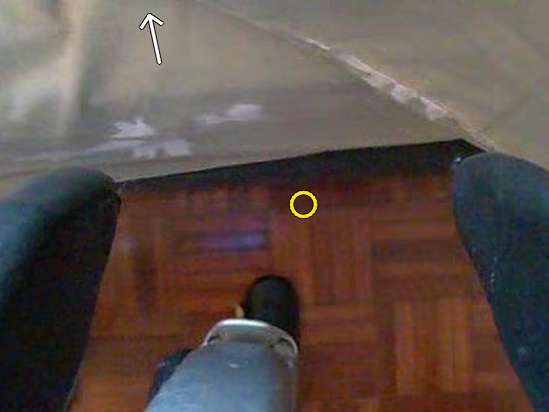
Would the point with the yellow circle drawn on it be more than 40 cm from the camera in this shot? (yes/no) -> yes
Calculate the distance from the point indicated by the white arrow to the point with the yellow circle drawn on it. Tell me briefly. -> approx 42.5 cm
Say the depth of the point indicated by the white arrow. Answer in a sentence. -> The camera is 24.2 cm from the point indicated by the white arrow.
